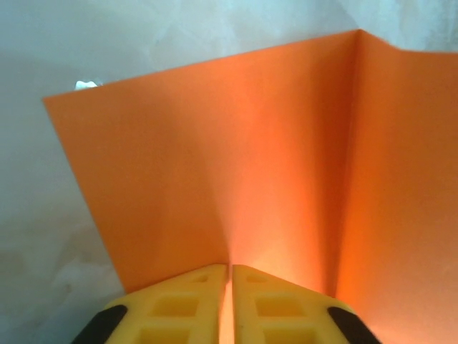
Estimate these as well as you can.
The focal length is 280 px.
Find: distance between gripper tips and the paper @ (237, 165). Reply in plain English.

The gap is 4.1 cm.

